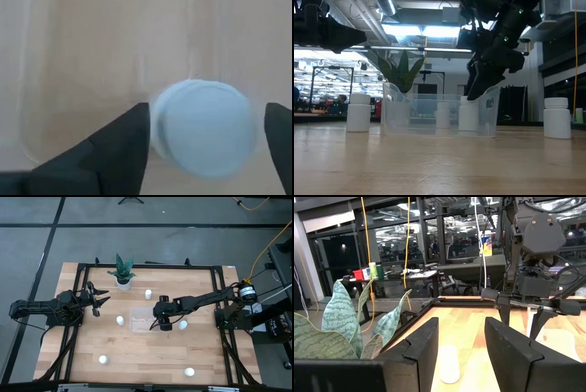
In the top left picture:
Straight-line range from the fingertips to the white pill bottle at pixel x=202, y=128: 0.008 meters.
